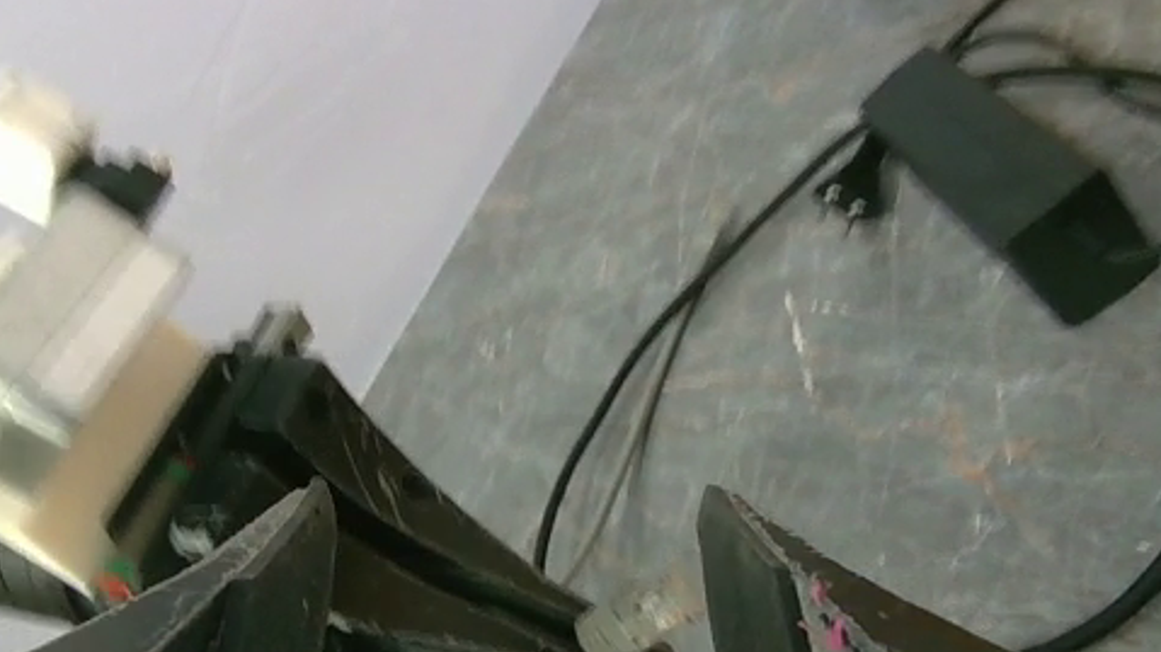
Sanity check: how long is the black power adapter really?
At its longest, the black power adapter measures roughly 11.7 cm.
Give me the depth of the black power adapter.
The scene depth at the black power adapter is 29.7 cm.
